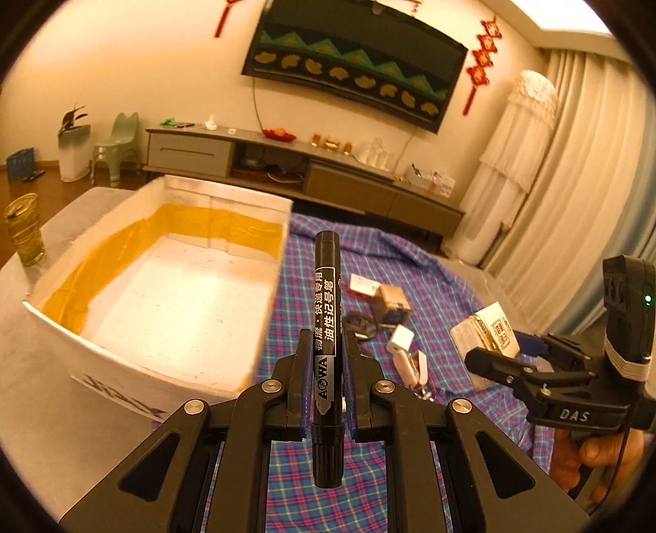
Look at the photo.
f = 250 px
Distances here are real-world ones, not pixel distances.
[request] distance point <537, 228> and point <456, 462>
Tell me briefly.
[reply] It's about 2.07 meters.
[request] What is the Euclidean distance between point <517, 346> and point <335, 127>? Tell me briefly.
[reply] About 1.77 meters, straight-line.
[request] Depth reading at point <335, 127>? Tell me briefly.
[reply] 1.57 meters from the camera.
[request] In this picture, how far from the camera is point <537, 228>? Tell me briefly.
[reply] Its depth is about 1.37 meters.
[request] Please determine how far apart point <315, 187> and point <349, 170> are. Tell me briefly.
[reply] approx 0.23 meters
